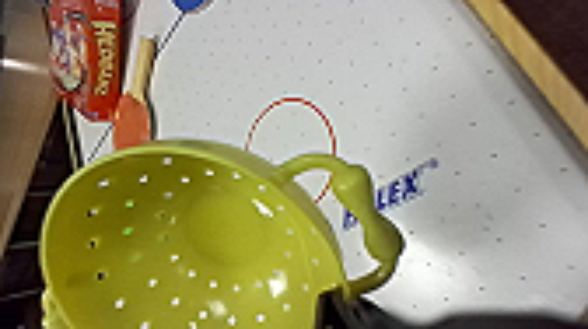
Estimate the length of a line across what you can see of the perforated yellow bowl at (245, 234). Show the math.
Physical span ≈ 15.1 cm
Endpoints: (43, 234), (397, 234)
Span in pixels = 397 − 43 = 354 px
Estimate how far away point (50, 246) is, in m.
0.142
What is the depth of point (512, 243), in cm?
21.2
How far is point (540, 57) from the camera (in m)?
0.182
